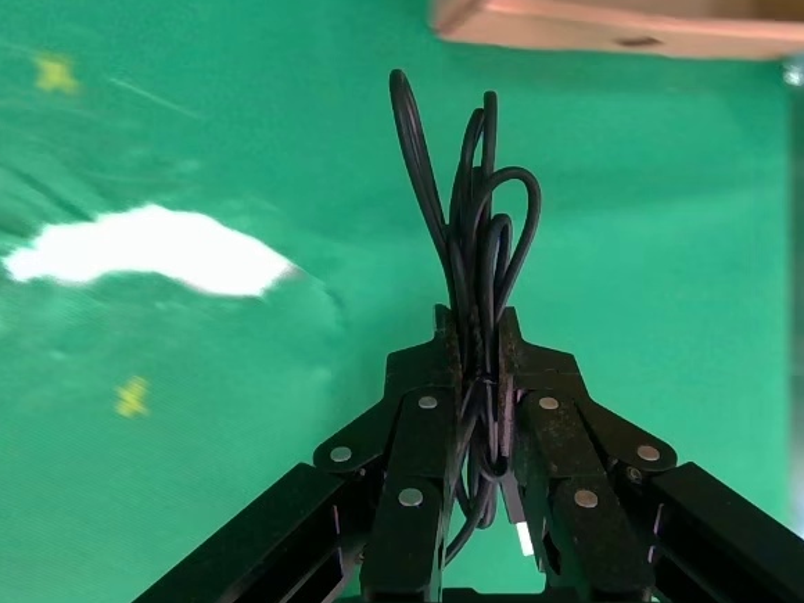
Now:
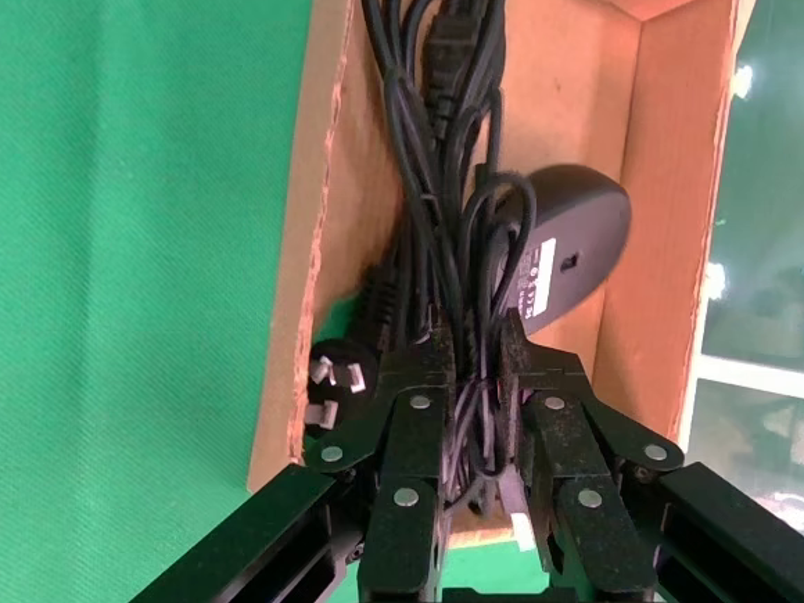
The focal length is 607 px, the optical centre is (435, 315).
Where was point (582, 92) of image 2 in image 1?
out of view
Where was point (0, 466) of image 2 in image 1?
[244, 9]
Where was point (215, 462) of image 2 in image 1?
[391, 16]
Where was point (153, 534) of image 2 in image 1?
[355, 72]
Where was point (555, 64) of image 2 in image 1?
out of view
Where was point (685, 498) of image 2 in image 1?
on the gripper
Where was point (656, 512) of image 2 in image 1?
on the gripper
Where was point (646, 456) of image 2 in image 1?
on the gripper
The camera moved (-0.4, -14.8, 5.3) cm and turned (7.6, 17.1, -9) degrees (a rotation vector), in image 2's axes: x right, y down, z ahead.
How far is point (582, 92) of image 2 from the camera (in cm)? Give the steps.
Match in image 1: out of view, so can't triangulate
Depth: about 28.2 cm
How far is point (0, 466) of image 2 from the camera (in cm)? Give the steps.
Match in image 1: (244, 9)
Lens distortion: small
Without the rotation = (244, 9) rotated by (-7.6, -17.1, 9) degrees = (90, 29)
Disparity in y = 29 - 466 = -437 px
Pixels from centre = 29 - 315 = -286 px
Depth = (focal length * move down - pixels from centre * move ahead) / disparity = (607 * (-14.8) - (-286) * 5.3) / (-437) = (-8983.6 - (-1515.8)) / (-437) = -7467.8 / (-437) = 17.1 cm
